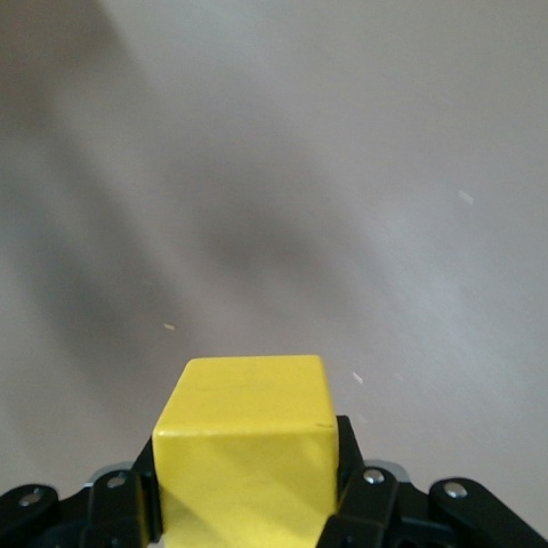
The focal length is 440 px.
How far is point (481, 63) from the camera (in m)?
0.346
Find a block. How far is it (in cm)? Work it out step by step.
Position in the image: (244, 436)
Opposite edges: (154, 452), (337, 452)
Size in the image = 337 - 154 = 183 px
True size ≈ 4.9 cm
Distance from the camera = focal length · true size / size in the image = 440 · 4.9 / 183 = 11.8 cm
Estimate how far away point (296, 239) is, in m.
0.378
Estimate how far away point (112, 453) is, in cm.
41.7
